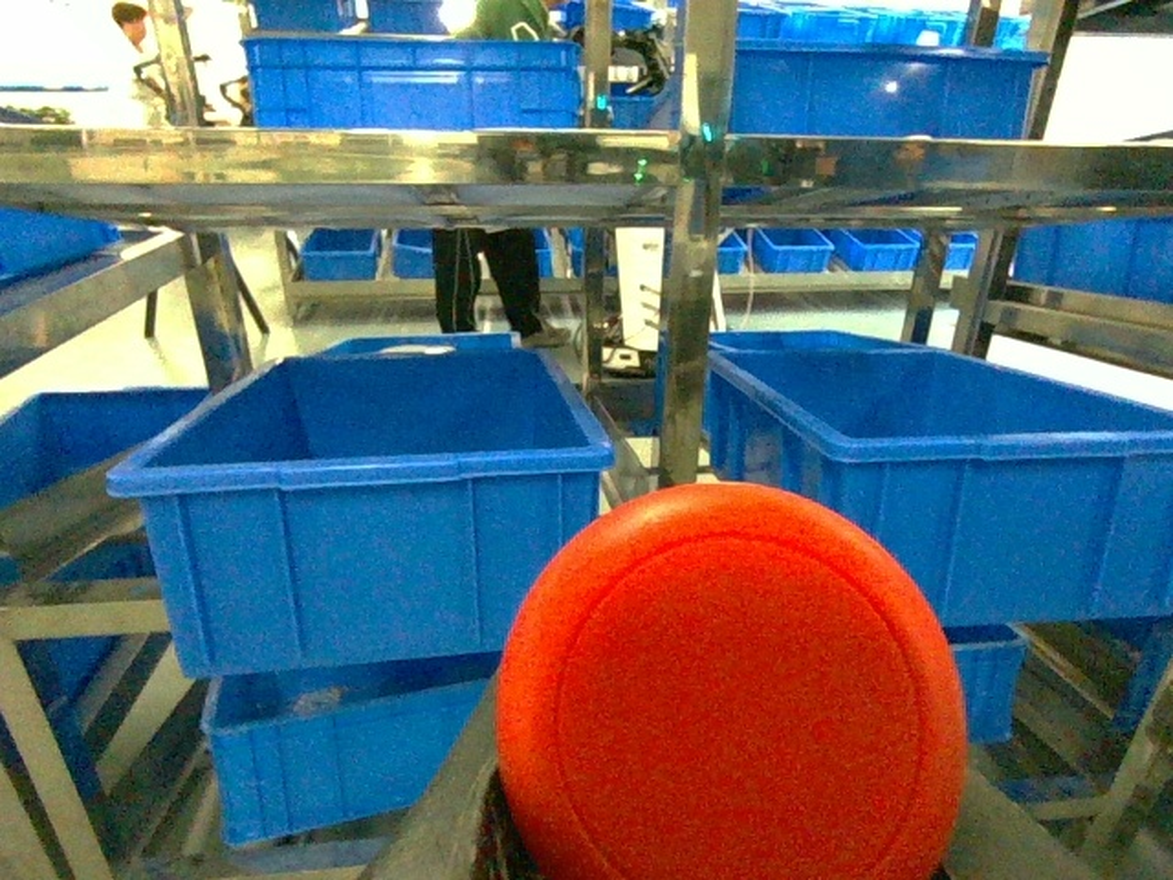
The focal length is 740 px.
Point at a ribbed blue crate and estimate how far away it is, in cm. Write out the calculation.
Location: (349, 512)
Edge pixels: (147, 526), (598, 488)
Apparent span = √((598 - 147)² + (526 - 488)²) = 453 px
Physical span ≈ 31.9 cm
Distance = focal length · physical span / apparent span = 740 · 31.9 / 453 = 52.1 cm
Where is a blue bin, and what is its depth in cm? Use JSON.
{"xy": [1012, 486], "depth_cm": 59.7}
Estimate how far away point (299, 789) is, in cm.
90.7
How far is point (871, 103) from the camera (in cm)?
99.0
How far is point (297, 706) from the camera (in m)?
1.121
